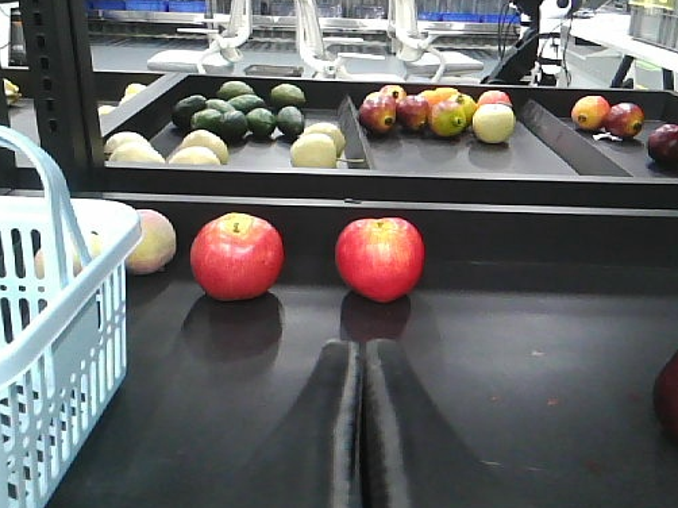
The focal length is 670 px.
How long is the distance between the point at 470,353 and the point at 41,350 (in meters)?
0.398

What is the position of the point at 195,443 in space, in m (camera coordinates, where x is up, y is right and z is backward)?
(-0.145, -0.110, -0.526)

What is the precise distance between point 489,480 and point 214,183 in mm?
872

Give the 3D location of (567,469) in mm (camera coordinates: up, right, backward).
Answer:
(-161, 171, -504)

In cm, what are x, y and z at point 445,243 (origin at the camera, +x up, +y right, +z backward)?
(1.2, 13.2, -83.2)

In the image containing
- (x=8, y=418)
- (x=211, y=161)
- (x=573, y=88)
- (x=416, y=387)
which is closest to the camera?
(x=416, y=387)

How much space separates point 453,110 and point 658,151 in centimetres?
39.2

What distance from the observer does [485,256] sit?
837 millimetres

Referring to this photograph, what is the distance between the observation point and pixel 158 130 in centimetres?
132.0

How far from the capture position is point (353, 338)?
67.2 centimetres

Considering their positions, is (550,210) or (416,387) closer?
(416,387)

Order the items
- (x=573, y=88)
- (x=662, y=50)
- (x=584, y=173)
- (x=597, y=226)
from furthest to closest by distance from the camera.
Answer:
(x=662, y=50)
(x=573, y=88)
(x=584, y=173)
(x=597, y=226)

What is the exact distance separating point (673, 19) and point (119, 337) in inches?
87.76

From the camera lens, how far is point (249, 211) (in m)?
0.817

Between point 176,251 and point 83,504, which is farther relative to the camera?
point 176,251

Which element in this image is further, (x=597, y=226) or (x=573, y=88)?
(x=573, y=88)

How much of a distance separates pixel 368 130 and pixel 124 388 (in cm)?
90.2

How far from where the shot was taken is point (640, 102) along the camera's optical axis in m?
1.521

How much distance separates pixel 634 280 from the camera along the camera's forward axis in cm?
79.9

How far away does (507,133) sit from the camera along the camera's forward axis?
1.310 metres

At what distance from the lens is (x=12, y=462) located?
0.403 metres

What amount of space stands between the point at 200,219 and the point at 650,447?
21.32 inches

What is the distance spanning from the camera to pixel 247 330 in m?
0.684
